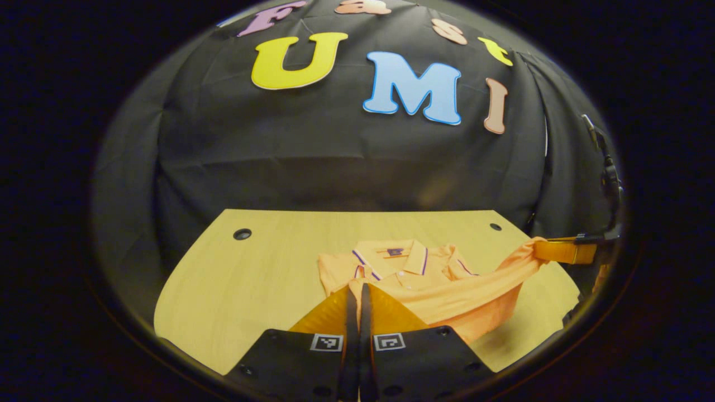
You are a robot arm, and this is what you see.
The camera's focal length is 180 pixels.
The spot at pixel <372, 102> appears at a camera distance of fifty-one centimetres.
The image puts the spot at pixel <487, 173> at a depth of sixty-three centimetres.
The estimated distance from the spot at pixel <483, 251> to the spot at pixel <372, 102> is sixty-four centimetres.
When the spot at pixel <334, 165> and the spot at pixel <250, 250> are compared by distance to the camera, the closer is the spot at pixel <250, 250>.
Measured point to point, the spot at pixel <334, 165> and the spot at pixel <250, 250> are forty-one centimetres apart.
